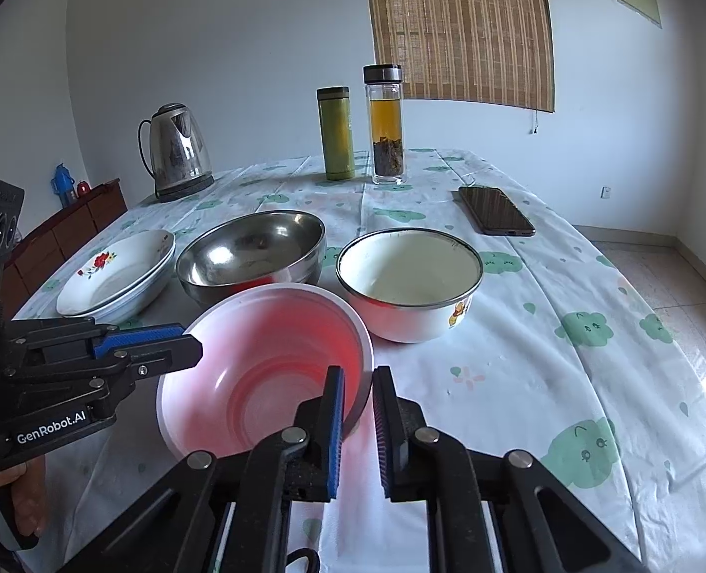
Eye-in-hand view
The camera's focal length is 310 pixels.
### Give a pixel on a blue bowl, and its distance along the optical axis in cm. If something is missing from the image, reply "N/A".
N/A

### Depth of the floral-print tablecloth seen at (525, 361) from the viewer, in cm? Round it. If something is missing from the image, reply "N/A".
19 cm

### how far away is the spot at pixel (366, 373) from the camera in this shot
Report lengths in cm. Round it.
12 cm

